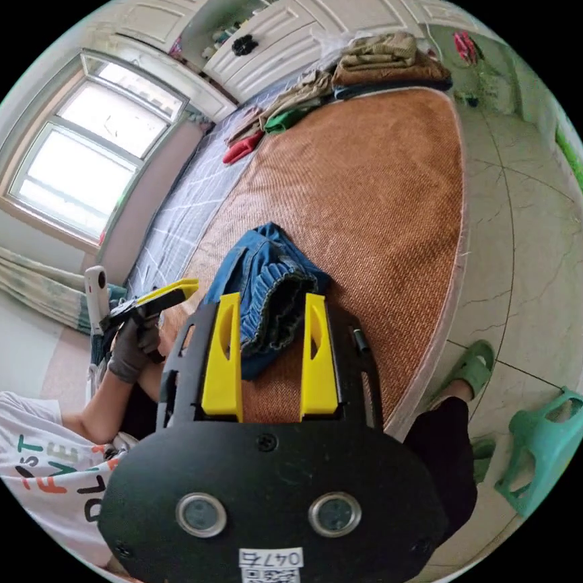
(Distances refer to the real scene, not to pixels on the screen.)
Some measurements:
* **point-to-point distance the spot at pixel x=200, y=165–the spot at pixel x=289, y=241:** 150.3 cm
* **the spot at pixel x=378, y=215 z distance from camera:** 25.4 cm
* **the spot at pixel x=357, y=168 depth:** 30.9 cm
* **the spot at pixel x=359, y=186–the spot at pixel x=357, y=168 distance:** 5.3 cm
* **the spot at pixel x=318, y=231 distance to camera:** 31.3 cm
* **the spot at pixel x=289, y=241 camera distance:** 33.2 cm
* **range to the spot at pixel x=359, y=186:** 29.3 cm
